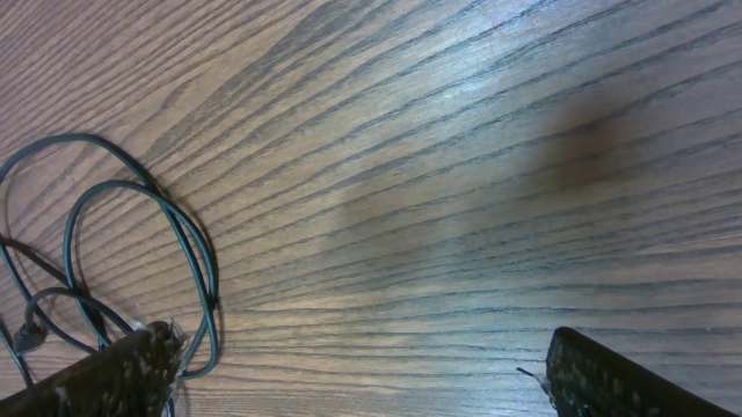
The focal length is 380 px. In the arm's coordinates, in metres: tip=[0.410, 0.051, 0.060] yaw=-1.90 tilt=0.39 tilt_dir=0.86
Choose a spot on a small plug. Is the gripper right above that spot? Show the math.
Small plug: at (29, 336)
Going straight down, the gripper lands at: (427, 247)
Error right in the picture ≈ -0.322 m
Error up in the picture ≈ -0.128 m
Picture right, in the arm's axes = (cos(yaw), sin(yaw)) = (cos(-1.90), sin(-1.90)) = (-0.323, -0.946)
Picture up, in the arm's axes = (-sin(yaw), cos(yaw)) = (0.946, -0.323)
Move = error right × picture right + error up × picture up = -0.322 × (-0.323, -0.946) + (-0.128) × (0.946, -0.323) = (-0.017, 0.346) m
New position = tip + move = (0.410, 0.051) + (-0.017, 0.346) = (0.393, 0.397) m
Length of the move = √((-0.017)² + 0.346²) = 0.346 m
Lined up (within 0.02 m)? 0.346 ≥ 0.02, so no
